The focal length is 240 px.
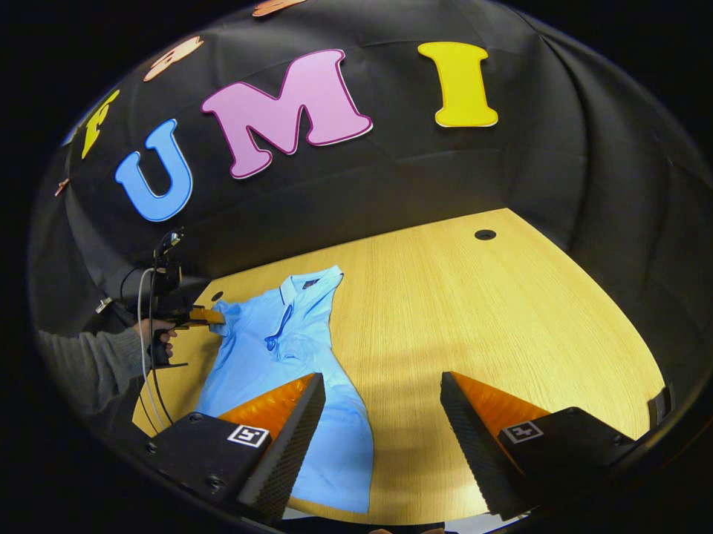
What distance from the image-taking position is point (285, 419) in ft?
0.281

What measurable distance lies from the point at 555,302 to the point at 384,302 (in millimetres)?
314

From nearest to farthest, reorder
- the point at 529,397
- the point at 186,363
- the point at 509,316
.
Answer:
the point at 529,397, the point at 509,316, the point at 186,363

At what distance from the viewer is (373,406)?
26.6 cm

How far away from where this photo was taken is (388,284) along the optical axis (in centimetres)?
48.7

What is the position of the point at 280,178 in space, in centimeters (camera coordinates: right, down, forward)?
(-19.8, -25.6, 55.1)

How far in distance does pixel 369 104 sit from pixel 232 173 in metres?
0.391

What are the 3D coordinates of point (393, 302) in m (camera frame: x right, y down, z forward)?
(0.068, 0.076, 0.434)

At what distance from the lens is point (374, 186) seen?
0.577m

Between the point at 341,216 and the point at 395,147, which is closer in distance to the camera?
the point at 395,147

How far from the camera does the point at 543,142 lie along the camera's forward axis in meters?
0.412

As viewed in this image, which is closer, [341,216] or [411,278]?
[411,278]

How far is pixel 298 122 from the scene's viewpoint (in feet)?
1.467

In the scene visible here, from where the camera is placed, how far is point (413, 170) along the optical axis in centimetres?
54.3

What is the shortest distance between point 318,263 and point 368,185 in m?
0.276

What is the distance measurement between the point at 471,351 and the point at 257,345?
0.406 meters

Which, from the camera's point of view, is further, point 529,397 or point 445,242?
point 445,242

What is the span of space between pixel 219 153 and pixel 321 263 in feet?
1.490

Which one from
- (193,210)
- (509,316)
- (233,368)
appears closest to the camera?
(509,316)

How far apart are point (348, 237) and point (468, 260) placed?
1.175 feet

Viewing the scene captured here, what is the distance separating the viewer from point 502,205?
0.595 metres

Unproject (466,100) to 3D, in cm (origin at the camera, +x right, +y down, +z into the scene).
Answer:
(24.4, -45.5, 38.7)

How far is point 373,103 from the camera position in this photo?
1.376ft
